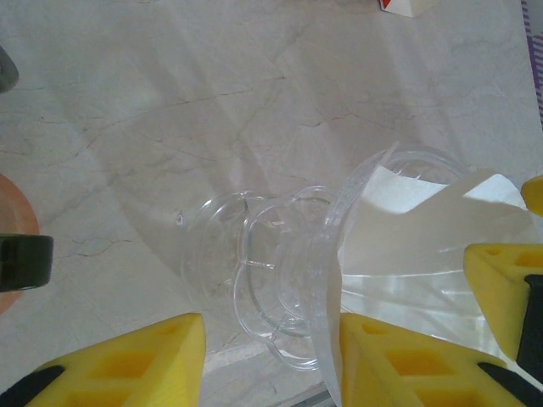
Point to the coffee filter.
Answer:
(423, 229)

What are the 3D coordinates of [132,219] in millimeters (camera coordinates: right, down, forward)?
(-94, 10, 234)

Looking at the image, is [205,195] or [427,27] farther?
[427,27]

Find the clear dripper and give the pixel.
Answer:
(280, 279)

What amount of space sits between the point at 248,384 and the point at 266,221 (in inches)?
5.13

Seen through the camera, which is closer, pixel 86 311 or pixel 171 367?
pixel 171 367

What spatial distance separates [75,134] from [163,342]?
200mm

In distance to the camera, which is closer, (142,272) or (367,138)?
(142,272)

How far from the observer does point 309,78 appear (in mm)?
319

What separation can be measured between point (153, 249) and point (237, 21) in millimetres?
205

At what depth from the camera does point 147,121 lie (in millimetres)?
244

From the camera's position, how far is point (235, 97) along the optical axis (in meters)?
0.280

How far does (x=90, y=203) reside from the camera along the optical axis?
0.730ft

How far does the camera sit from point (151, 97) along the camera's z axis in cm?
24.8

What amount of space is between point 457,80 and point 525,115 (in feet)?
0.552

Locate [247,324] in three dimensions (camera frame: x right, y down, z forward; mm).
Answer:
(-15, 96, 266)

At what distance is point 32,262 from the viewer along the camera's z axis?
0.271 feet

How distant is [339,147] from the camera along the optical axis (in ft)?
1.075

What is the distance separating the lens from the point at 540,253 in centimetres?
11.1
